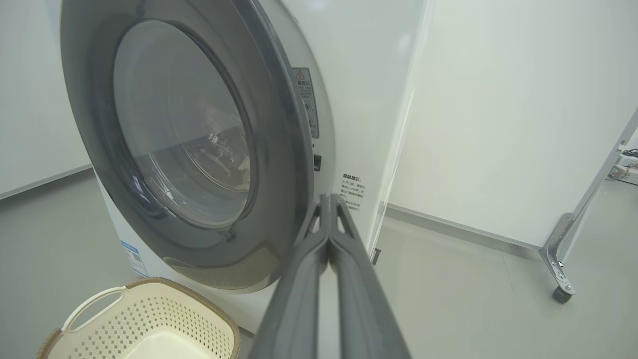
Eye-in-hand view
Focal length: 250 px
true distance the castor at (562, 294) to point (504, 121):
55.7 cm.
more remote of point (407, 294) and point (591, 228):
Point (591, 228).
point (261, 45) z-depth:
21.0 cm.
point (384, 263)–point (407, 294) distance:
12.9 cm.
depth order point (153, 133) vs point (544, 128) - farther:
Point (544, 128).
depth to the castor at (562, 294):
70.9 cm.
